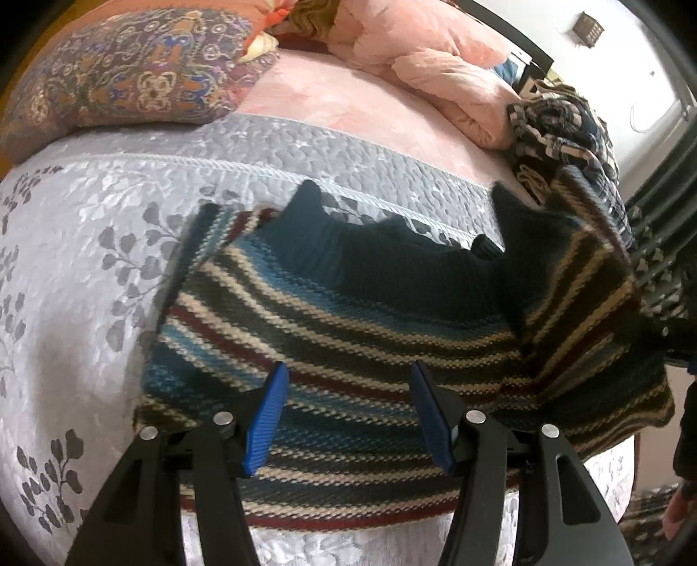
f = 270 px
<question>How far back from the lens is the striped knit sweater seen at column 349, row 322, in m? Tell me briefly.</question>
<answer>It's about 0.198 metres away.</answer>
